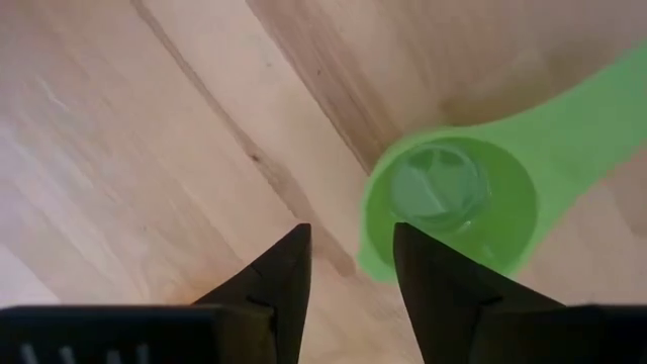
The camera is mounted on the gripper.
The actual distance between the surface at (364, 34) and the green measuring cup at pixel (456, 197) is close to 8.8 centimeters.
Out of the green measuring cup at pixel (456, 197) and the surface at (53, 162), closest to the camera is the green measuring cup at pixel (456, 197).
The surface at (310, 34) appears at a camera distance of 15.1 centimeters.
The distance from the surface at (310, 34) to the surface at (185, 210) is 11.9 centimeters.
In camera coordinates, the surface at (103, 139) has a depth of 18.1 centimeters.
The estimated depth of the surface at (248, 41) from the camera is 15.5 centimeters.
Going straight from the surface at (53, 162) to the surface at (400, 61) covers 20.4 centimeters.
